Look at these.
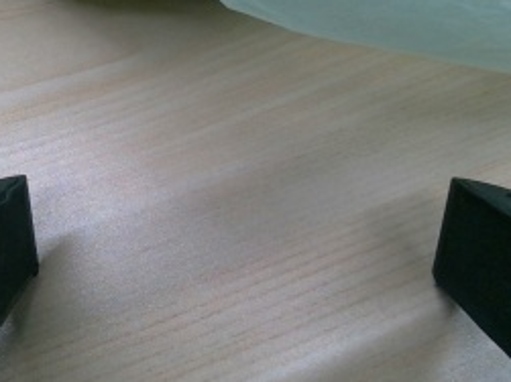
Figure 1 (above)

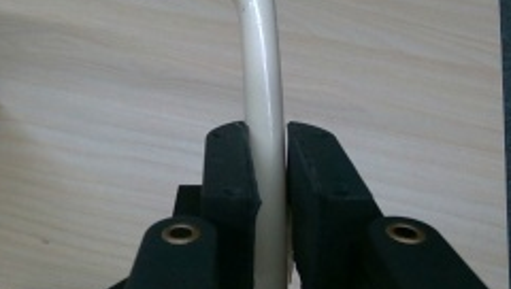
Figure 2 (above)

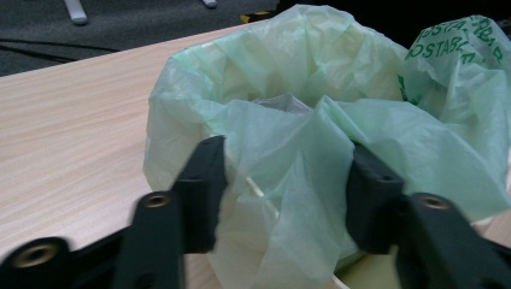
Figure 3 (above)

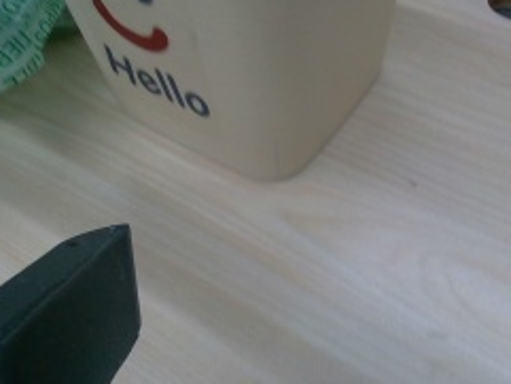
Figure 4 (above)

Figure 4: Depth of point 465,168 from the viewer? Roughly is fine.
0.26 meters
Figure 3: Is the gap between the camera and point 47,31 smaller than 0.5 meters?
No
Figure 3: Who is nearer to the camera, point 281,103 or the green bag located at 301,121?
The green bag located at 301,121
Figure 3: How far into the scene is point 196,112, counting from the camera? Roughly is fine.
0.10 meters
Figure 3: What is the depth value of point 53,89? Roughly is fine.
0.29 meters
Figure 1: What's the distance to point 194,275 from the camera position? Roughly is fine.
0.10 meters
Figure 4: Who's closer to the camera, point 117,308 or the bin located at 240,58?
Point 117,308
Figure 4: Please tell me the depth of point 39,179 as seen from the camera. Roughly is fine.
0.28 meters
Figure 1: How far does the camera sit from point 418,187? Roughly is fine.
0.12 meters
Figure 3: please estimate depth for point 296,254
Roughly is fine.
0.08 meters
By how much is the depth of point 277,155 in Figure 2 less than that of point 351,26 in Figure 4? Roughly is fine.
0.14 meters
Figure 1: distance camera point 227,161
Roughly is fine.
0.11 meters
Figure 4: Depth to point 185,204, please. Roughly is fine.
0.26 meters
